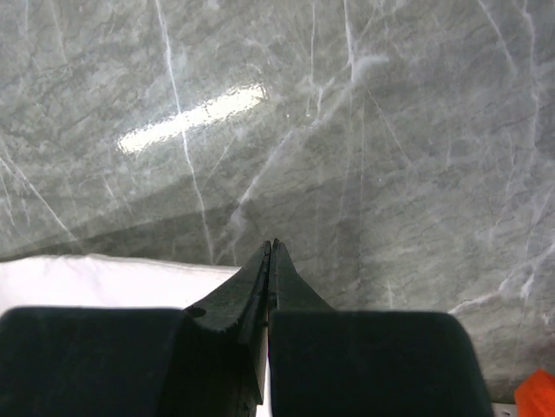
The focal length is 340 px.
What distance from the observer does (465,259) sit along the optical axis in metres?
0.243

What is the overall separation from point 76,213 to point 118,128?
3.57 inches

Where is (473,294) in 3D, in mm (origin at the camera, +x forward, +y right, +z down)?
(253, 141, 66)

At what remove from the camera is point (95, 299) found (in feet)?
1.027

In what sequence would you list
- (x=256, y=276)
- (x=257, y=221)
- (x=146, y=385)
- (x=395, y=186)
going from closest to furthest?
(x=146, y=385) → (x=256, y=276) → (x=395, y=186) → (x=257, y=221)

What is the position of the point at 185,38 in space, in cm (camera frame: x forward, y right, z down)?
(21.6, -6.4, -10.7)

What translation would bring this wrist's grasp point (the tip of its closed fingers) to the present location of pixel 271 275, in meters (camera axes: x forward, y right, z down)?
(-0.045, 0.001, 0.003)

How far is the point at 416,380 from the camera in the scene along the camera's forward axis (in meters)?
0.030

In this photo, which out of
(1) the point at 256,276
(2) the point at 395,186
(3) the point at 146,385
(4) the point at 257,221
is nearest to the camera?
(3) the point at 146,385

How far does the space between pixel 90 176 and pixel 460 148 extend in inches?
10.69

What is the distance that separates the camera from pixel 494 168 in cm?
21.6

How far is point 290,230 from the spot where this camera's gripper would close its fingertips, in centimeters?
10.9

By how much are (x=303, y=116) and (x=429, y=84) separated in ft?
0.257

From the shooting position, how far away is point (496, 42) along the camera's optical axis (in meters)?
0.190

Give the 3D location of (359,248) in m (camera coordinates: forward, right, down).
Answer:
(0.254, 0.056, 0.031)

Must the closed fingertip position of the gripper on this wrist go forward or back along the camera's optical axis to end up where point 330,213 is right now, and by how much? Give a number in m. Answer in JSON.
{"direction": "forward", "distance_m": 0.098}

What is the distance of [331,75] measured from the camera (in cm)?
21.0

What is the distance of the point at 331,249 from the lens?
10.17 inches

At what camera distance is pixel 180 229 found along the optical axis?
10.80 inches

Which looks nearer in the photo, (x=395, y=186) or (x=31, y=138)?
(x=395, y=186)

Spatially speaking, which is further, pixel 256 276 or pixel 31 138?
pixel 31 138

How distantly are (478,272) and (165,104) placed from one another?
9.96 inches

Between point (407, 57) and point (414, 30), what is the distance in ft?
0.048

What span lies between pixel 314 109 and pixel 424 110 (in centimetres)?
6.8

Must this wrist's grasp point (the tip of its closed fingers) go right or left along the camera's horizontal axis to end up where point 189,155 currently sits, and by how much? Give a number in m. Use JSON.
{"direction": "left", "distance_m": 0.064}

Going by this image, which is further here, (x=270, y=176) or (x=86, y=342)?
(x=270, y=176)

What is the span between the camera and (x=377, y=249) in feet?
0.826
